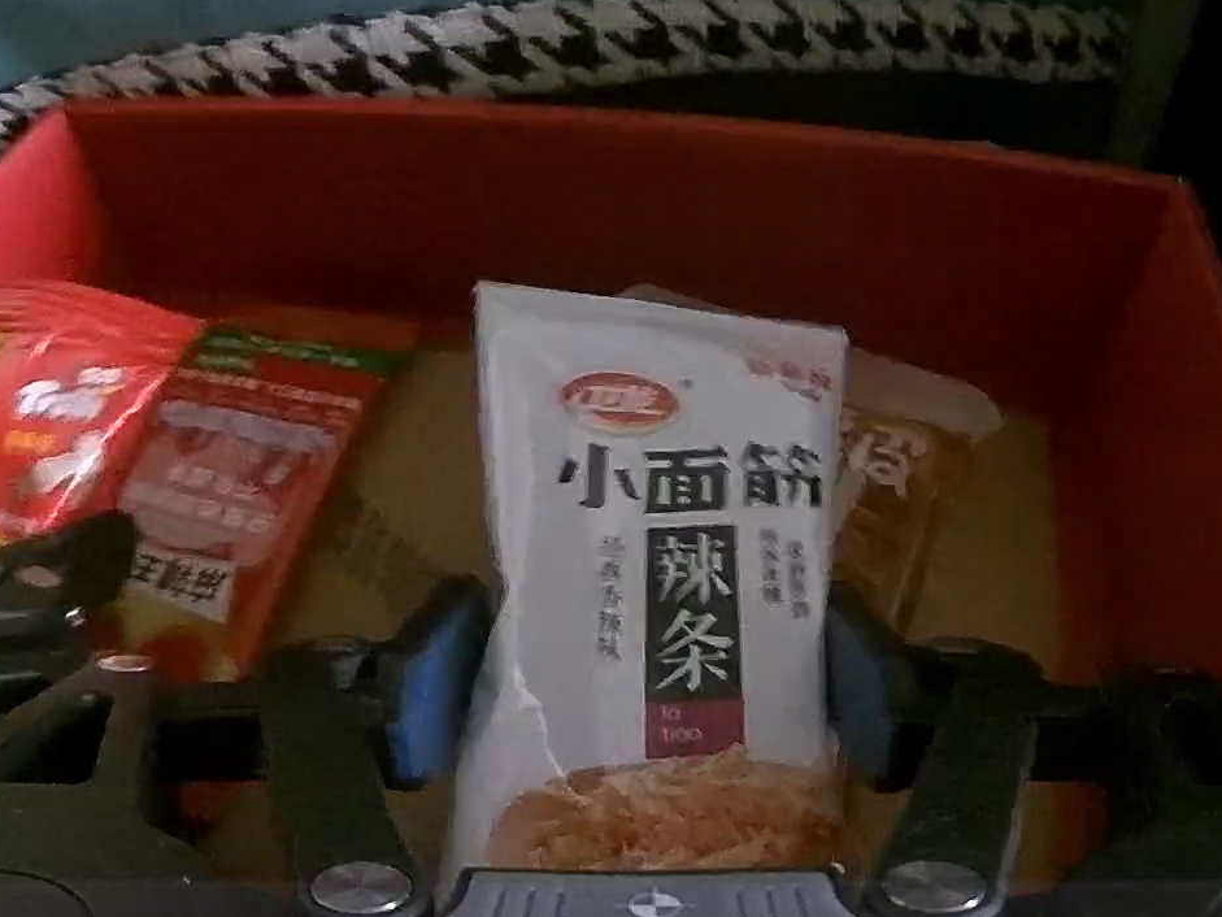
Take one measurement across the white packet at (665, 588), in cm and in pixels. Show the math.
Actual span ~ 4.2 cm
Opposite edges: (503, 580), (825, 597)
Span in the image = sqrt((825 - 503)**2 + (597 - 580)**2) = 322 px
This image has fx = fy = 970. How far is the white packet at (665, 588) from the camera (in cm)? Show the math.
Depth = focal length * actual span / span in the image = 970 * 4.2 / 322 = 12.7 cm
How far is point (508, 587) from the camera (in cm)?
12.5
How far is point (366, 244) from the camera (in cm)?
22.5
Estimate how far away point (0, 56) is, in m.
0.227
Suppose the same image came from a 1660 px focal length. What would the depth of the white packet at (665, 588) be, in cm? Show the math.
Depth = focal length * actual span / span in the image = 1660 * 4.2 / 322 = 21.7 cm
